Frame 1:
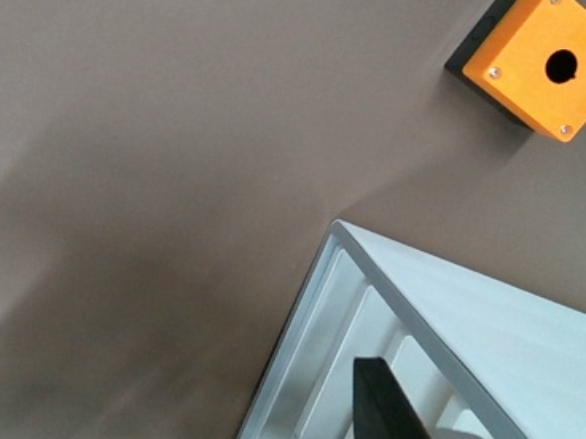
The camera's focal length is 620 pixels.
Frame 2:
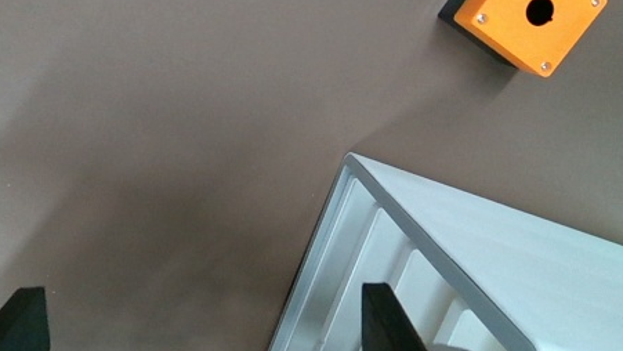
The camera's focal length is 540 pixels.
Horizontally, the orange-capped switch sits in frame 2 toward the right.
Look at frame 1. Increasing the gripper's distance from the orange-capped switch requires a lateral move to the left.
